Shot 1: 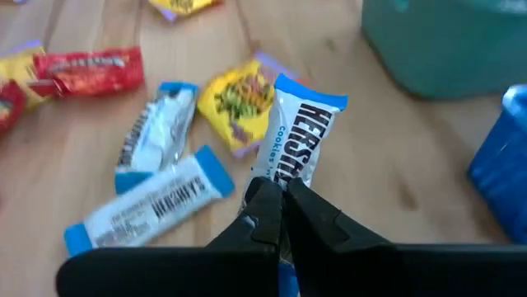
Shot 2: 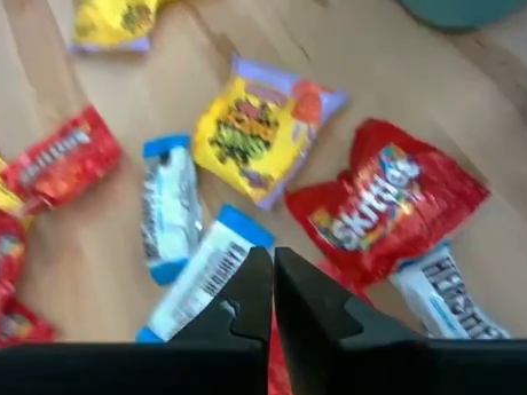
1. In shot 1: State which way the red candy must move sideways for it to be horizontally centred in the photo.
Right.
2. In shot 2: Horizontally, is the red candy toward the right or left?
Right.
